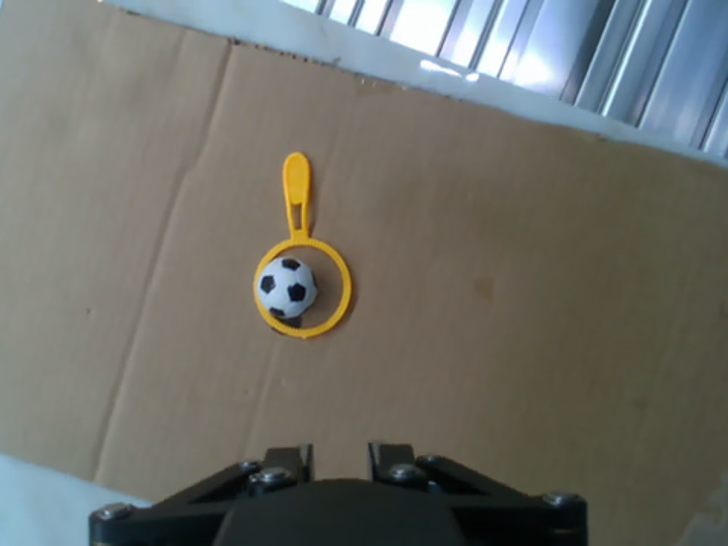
### What's the spatial distance between pixel (x=555, y=134) and pixel (x=402, y=249) (m)? Format: JSON
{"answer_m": 0.113}

### Camera distance of pixel (x=522, y=99) (m)? Format: JSON
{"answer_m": 0.415}

### Find the distance between pixel (x=197, y=455) and the camera. In m, please. Format: JSON
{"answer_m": 0.423}

### What depth would a depth sensor at the camera report for pixel (x=402, y=249) (m)? Format: JSON
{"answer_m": 0.414}

